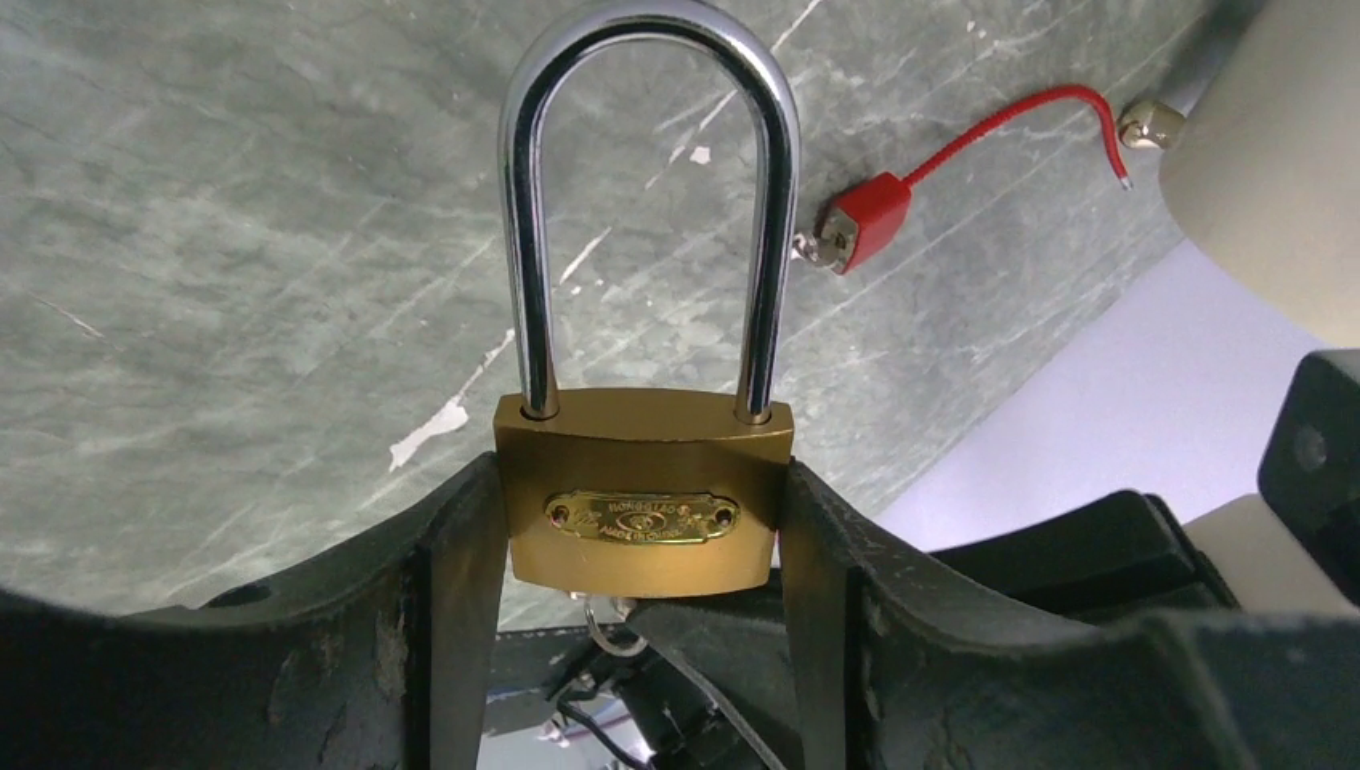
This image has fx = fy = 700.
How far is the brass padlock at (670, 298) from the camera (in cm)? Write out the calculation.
Real size ≈ 4.5 cm
Opposite edges: (514, 296), (782, 300)
Size in pixels = sqrt((782 - 514)^2 + (300 - 296)^2) = 268 px
Distance = focal length * real size / size in pixels = 700 * 4.5 / 268 = 11.8 cm
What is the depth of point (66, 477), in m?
0.176
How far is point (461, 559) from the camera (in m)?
0.102
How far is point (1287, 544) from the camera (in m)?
0.151
